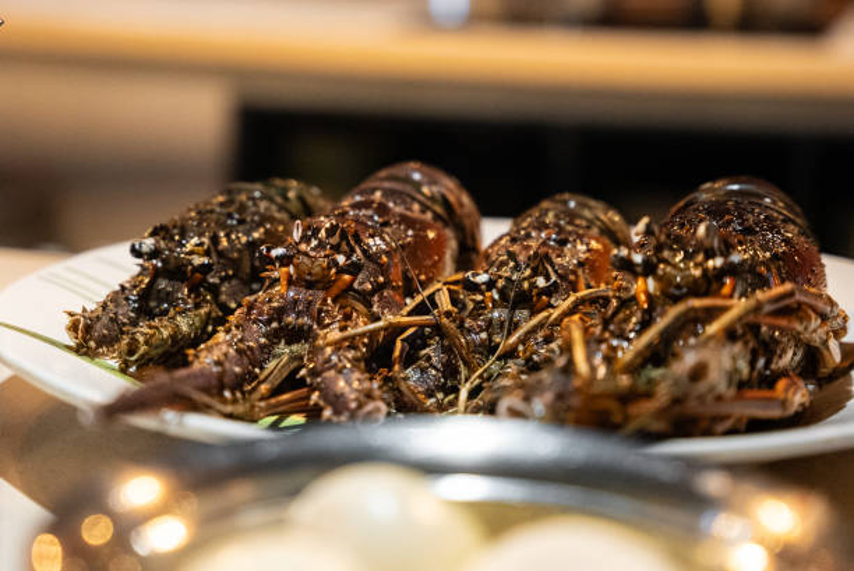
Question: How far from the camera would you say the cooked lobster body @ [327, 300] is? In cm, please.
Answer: about 51.3 cm

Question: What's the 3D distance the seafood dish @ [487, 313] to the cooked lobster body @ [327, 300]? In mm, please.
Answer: about 65 mm

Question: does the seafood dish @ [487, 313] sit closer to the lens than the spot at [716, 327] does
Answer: nope

